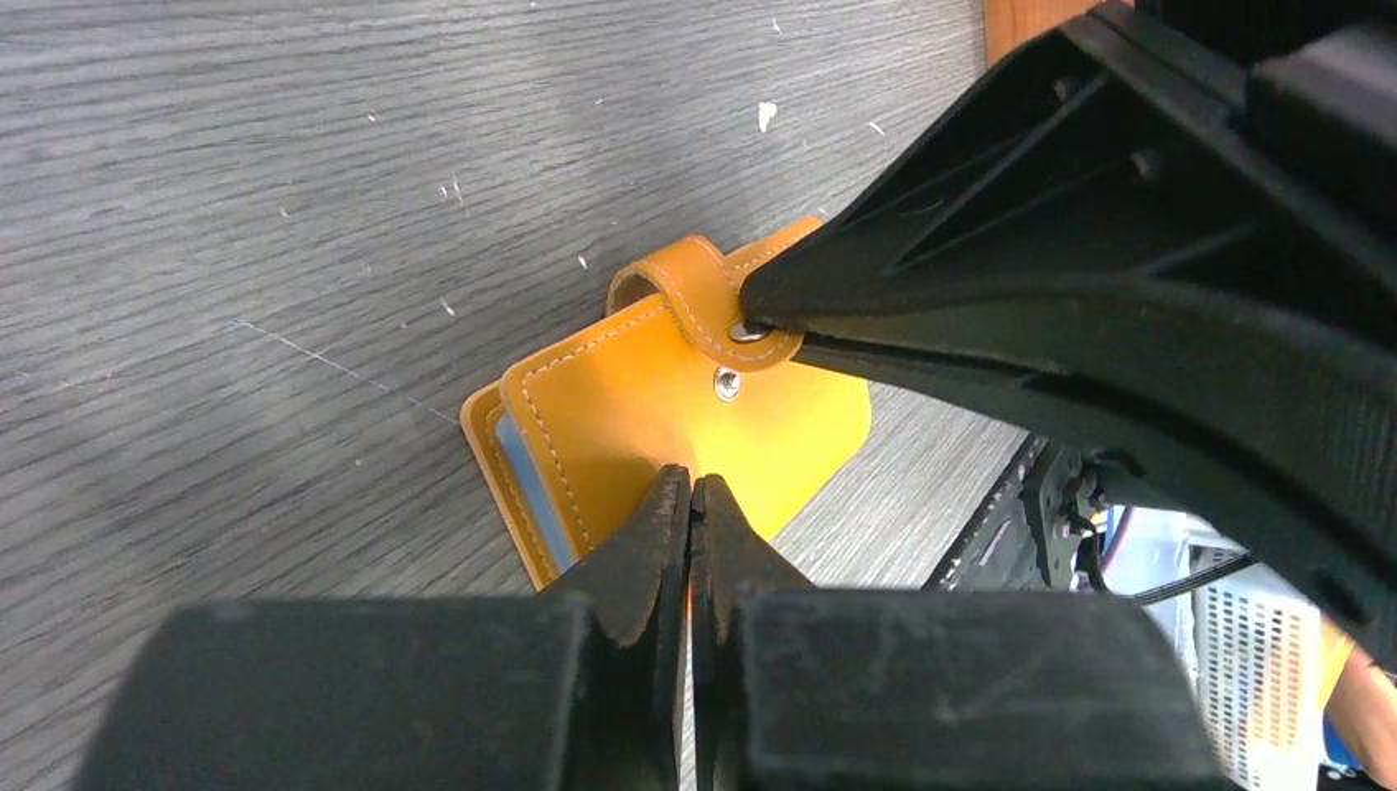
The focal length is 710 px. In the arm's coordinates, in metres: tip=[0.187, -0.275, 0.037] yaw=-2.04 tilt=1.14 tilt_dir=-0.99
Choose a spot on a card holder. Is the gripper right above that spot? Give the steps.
Card holder: at (666, 388)
Going straight down, the gripper lands at: (686, 485)
Error right in the image ≈ -0.005 m
Error up in the image ≈ 0.020 m
Image right, in the arm's axes = (cos(yaw), sin(yaw)) = (cos(-2.04), sin(-2.04)) = (-0.452, -0.892)
Image up, in the arm's axes = (-sin(yaw), cos(yaw)) = (0.892, -0.452)
Move = error right × image right + error up × image up = -0.005 × (-0.452, -0.892) + 0.020 × (0.892, -0.452) = (0.020, -0.005) m
Target = tip + move = (0.187, -0.275) + (0.020, -0.005) = (0.207, -0.280) m
Distance to move = √(0.020² + (-0.005)²) = 0.021 m
Lined up (within 0.02 m)? 0.021 ≥ 0.02, so no
